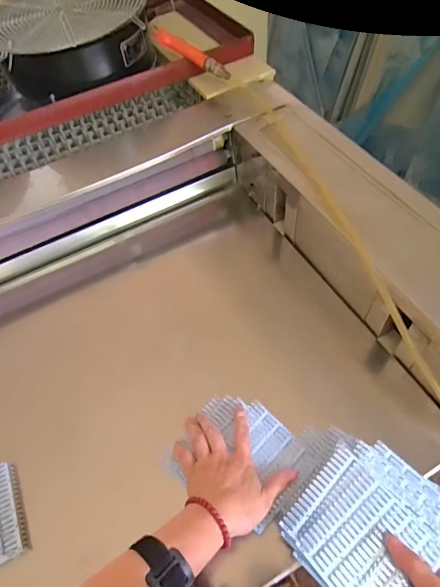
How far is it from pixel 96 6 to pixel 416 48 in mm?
1277

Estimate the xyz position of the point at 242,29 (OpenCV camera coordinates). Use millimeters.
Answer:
(48, -563, 835)

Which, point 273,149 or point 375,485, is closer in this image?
point 375,485

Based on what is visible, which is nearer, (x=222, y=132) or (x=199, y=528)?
(x=199, y=528)

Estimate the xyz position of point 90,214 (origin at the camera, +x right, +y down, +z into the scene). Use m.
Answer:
(-0.237, -0.145, 0.713)

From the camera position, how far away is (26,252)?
711 millimetres

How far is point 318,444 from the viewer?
49.4 cm

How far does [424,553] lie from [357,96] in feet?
6.11

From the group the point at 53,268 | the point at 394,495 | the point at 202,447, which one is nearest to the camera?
the point at 394,495

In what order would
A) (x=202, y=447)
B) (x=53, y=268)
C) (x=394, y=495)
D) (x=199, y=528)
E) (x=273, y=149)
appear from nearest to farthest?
(x=199, y=528) → (x=394, y=495) → (x=202, y=447) → (x=273, y=149) → (x=53, y=268)

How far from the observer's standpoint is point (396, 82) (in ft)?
5.25

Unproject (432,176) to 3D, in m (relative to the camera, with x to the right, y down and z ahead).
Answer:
(0.889, -0.489, 1.639)

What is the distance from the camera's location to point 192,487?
444 millimetres

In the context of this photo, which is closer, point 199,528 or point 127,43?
point 199,528

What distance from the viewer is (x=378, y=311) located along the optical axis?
0.56m

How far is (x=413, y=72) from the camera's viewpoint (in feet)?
5.05

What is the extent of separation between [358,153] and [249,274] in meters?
0.40

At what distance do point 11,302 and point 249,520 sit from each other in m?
0.61

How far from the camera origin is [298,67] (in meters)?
2.05

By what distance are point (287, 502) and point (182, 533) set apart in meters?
0.14

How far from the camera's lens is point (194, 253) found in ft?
3.27

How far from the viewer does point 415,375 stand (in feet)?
1.76

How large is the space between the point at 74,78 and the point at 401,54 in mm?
1372
